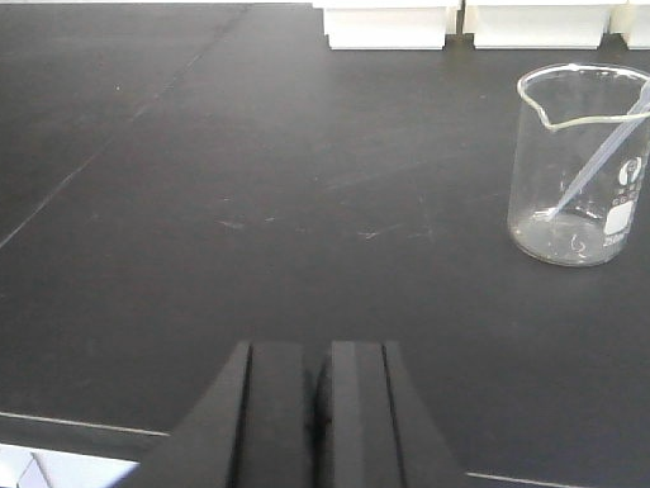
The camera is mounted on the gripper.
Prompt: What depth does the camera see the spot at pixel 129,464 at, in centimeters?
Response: Somewhere near 29.1 cm.

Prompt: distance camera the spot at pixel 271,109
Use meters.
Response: 0.574 m or so.

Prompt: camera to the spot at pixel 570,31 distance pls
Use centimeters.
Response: Close to 63.5 cm.

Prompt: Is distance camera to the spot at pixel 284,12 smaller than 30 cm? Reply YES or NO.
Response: NO

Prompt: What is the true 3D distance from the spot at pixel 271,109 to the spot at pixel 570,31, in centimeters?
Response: Estimated: 31.8 cm.

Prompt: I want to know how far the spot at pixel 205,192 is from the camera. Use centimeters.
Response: About 45.5 cm from the camera.

